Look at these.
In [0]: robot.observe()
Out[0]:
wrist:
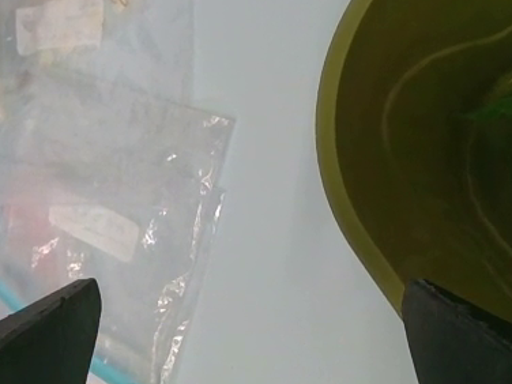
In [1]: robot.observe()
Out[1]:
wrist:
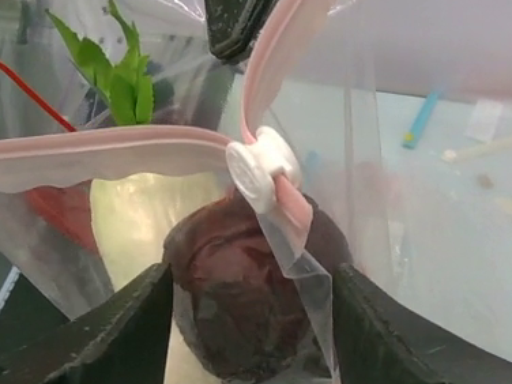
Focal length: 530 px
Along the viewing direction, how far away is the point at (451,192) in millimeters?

The depth at the point at (451,192) is 652 millimeters.

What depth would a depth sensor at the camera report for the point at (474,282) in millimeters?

The camera sees the point at (474,282) at a depth of 561 millimeters.

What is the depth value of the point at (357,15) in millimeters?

The distance between the camera and the point at (357,15) comes out to 773 millimeters.

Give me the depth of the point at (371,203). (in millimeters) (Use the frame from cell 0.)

The distance between the lens and the point at (371,203) is 191 millimeters.

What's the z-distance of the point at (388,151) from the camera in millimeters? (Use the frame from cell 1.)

The distance between the lens and the point at (388,151) is 698 millimeters.

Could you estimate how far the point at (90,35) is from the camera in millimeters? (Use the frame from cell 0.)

The distance from the camera to the point at (90,35) is 522 millimeters.

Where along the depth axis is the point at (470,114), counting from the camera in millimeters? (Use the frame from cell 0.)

The photo places the point at (470,114) at a depth of 278 millimeters.

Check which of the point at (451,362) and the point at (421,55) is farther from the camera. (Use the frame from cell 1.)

Seen from the camera, of the point at (451,362) and the point at (421,55) the further one is the point at (421,55).

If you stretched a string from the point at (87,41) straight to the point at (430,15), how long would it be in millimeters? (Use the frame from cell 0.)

distance from the point at (87,41) to the point at (430,15) is roughly 407 millimeters

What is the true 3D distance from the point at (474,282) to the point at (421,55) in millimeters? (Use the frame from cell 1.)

The actual distance between the point at (474,282) and the point at (421,55) is close to 394 millimeters.

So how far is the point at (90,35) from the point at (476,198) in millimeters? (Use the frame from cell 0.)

Measured in 3D, the distance from the point at (90,35) to the point at (476,198) is 404 millimeters.

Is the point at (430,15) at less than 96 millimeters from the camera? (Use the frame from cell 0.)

No.

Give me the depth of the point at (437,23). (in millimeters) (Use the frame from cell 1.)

From where the picture was taken, the point at (437,23) is about 784 millimeters away.

